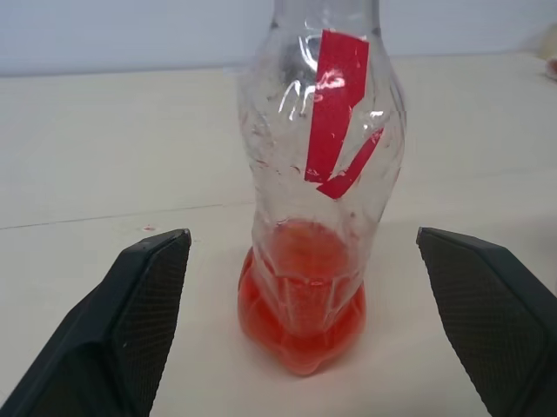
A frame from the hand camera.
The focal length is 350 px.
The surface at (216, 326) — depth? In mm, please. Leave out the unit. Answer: 169
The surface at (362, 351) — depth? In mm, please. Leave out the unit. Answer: 158
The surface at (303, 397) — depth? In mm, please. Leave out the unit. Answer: 144
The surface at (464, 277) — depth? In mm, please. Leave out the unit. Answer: 80
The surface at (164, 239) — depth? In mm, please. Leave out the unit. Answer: 88
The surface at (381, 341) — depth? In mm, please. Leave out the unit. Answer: 160
